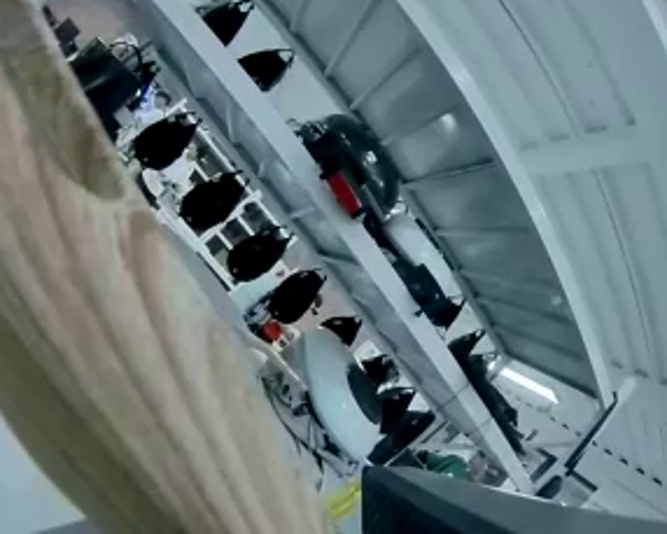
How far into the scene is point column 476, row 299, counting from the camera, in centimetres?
151.8 centimetres.
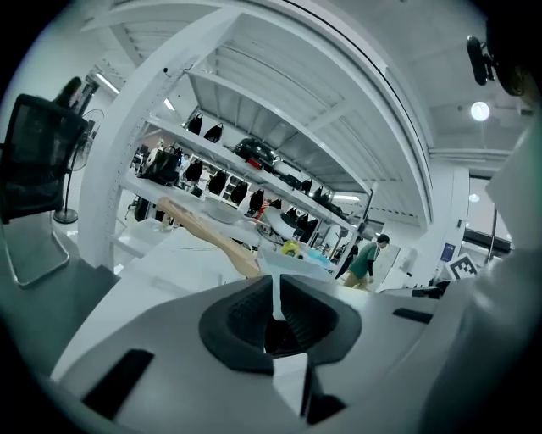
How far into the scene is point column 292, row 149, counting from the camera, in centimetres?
118.6 centimetres.
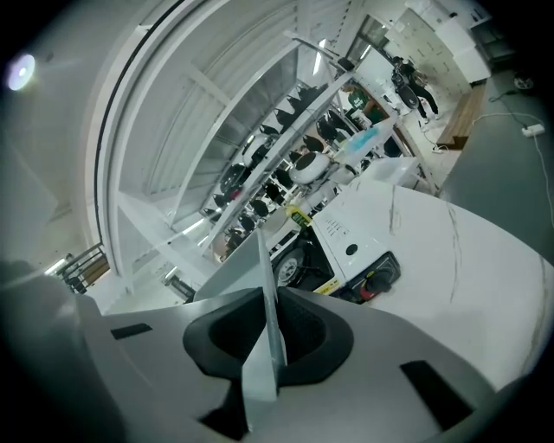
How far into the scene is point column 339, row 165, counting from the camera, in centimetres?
83.2 centimetres.
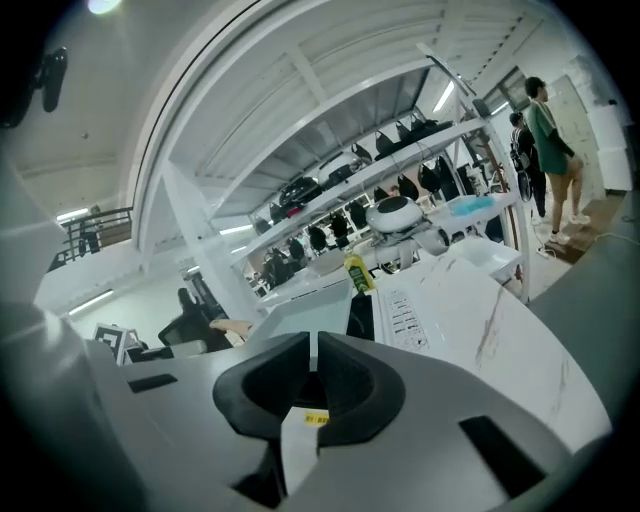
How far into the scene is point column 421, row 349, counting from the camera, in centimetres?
13.5 centimetres.
